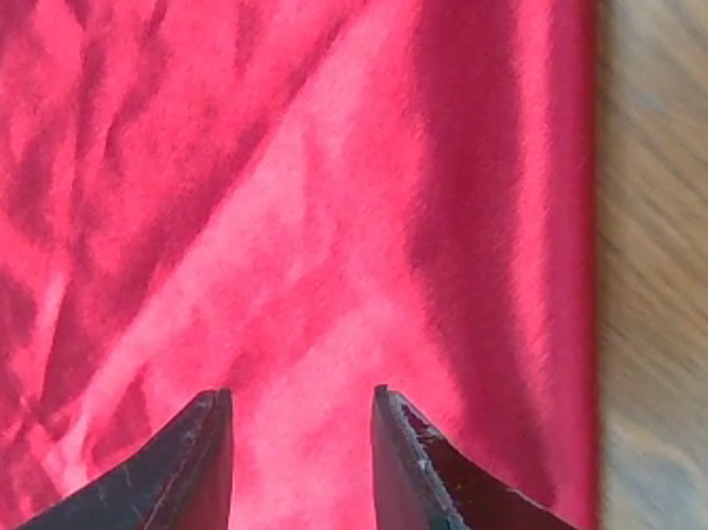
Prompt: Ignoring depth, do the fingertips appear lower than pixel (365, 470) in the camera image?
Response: no

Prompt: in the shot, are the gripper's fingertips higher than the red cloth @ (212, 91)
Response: no

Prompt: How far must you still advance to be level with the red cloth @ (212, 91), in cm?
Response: 8 cm

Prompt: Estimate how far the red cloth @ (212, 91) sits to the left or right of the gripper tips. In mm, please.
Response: left 21 mm

